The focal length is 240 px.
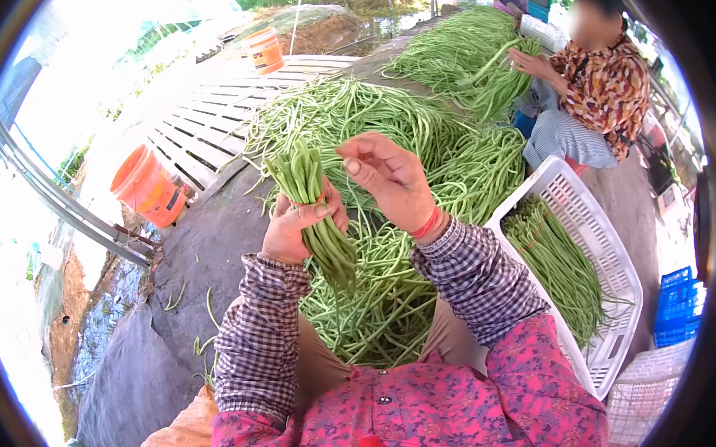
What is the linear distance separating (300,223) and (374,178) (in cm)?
8.7

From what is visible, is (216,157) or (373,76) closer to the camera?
(216,157)

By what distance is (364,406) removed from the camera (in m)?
0.219

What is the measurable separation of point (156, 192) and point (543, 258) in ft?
5.007

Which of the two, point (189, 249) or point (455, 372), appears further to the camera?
point (189, 249)

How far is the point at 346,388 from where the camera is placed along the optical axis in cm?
28.0

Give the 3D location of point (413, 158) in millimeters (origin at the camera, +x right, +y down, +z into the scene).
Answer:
(55, -64, 227)

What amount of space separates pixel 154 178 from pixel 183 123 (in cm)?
119.4

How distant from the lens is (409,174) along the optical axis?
226 mm

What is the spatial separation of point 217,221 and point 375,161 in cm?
85.3

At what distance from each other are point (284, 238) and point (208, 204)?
945 mm

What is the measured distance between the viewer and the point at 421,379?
25.1 cm

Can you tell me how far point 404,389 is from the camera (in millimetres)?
236

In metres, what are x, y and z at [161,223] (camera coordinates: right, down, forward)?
(-0.980, -0.005, 0.911)

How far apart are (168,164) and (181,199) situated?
24.30 inches

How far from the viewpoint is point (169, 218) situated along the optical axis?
3.122 ft

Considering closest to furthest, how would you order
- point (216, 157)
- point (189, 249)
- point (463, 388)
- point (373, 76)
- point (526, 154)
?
point (463, 388), point (526, 154), point (189, 249), point (216, 157), point (373, 76)

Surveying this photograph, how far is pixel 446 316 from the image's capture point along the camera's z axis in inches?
14.52

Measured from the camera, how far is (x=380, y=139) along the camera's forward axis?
0.223 m

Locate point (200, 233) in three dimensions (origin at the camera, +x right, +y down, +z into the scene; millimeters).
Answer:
(-678, 44, 885)

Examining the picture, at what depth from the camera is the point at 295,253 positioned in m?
0.288

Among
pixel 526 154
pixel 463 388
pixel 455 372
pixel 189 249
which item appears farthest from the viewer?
pixel 189 249

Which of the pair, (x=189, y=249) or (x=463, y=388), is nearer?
(x=463, y=388)
